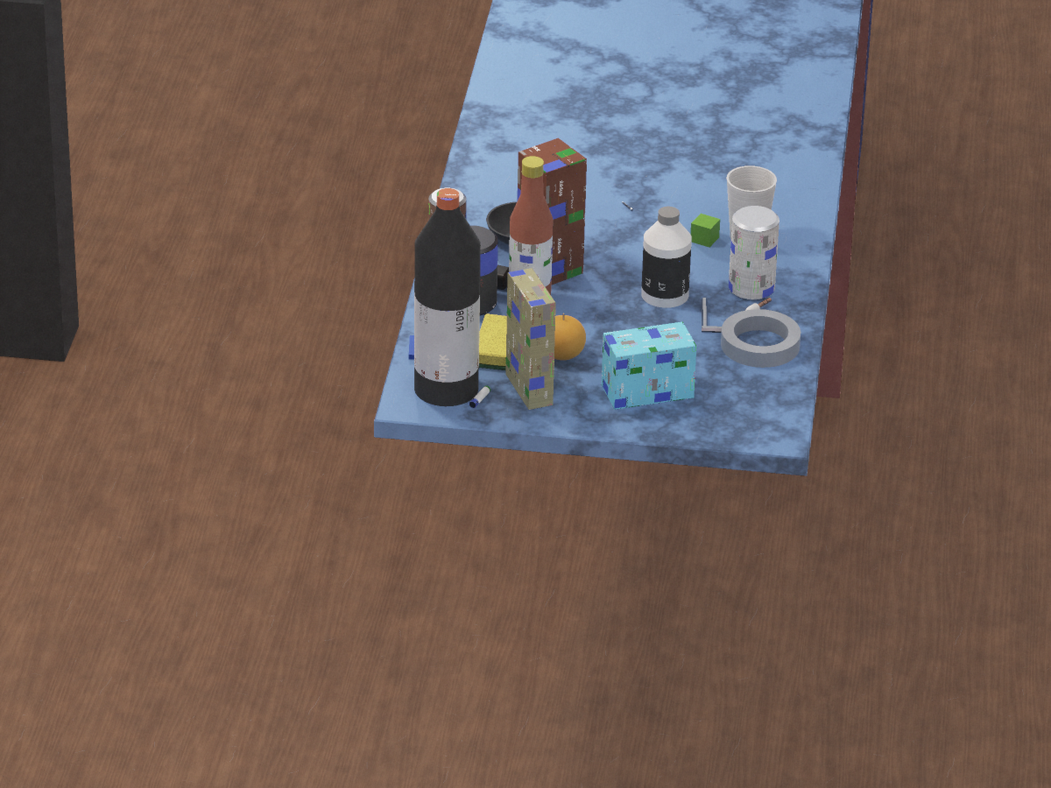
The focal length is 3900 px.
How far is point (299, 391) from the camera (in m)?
6.864
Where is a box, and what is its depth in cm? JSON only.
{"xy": [648, 365], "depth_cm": 526.3}
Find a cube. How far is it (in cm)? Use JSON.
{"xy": [705, 230], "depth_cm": 562.1}
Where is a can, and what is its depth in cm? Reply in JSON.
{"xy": [753, 252], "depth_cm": 546.9}
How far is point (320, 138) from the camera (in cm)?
757.9
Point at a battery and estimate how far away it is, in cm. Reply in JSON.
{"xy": [480, 397], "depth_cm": 529.2}
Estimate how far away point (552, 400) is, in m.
5.290
